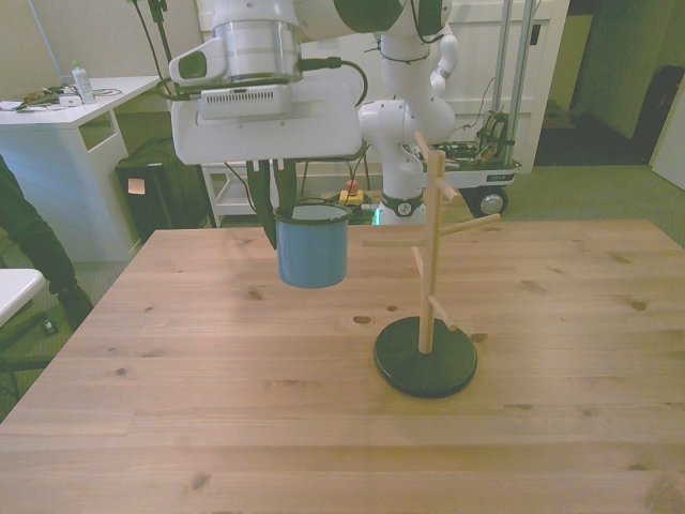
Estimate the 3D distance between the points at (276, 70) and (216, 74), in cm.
5.9
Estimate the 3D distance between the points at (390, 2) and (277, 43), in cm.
12.6
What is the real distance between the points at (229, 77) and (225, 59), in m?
0.018
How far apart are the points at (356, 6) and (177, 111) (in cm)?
21.1
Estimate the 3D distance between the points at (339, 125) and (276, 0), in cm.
12.4
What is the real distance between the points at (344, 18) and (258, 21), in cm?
10.4
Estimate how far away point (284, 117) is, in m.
0.420
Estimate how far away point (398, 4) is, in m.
0.425
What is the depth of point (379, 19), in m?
0.427
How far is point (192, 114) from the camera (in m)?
0.431
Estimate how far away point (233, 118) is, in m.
0.427
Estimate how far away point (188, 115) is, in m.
0.431
